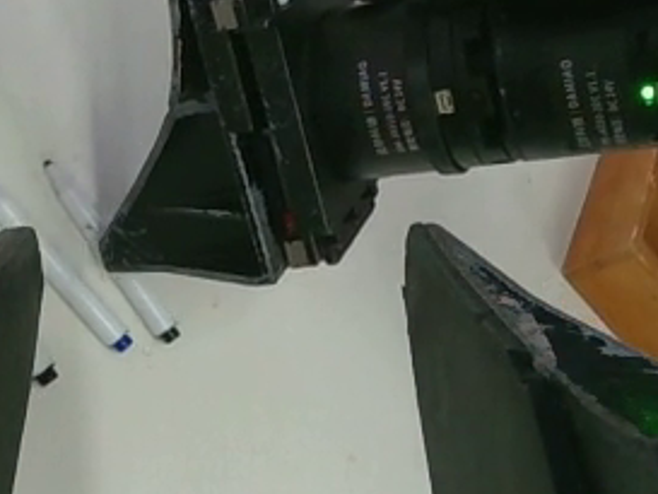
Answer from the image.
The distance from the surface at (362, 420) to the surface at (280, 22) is 21.1 cm.
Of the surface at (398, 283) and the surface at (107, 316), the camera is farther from the surface at (398, 283).
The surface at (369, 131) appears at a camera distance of 28.0 cm.
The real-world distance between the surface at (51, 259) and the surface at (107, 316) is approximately 3.0 cm.
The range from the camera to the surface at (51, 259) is 34.1 cm.
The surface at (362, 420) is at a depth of 42.4 cm.
